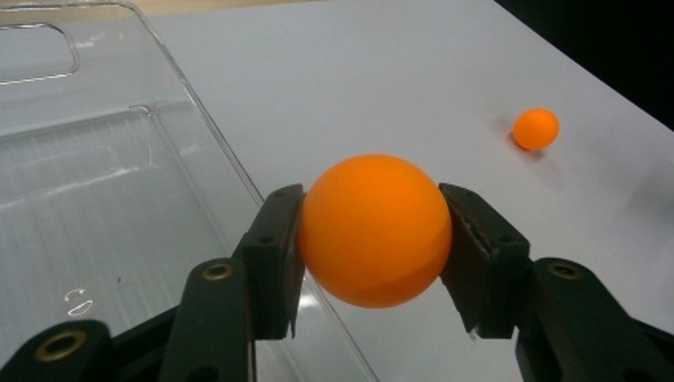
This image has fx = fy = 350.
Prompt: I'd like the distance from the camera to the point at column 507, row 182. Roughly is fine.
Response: 31 cm.

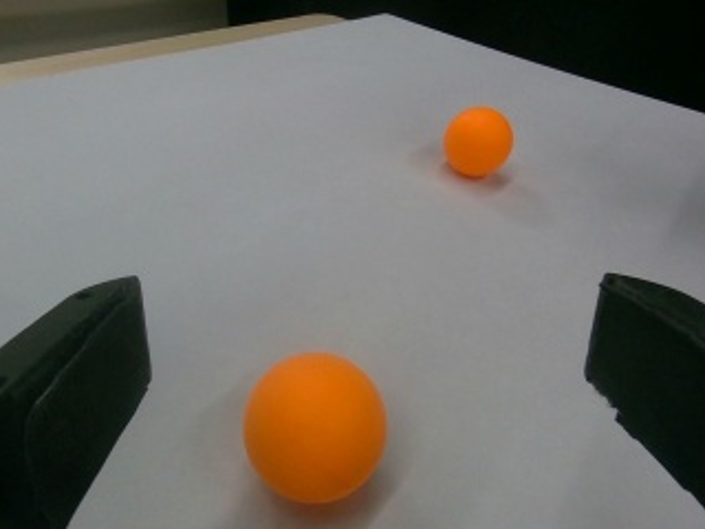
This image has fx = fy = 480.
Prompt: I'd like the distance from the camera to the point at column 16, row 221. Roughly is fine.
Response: 21 cm.

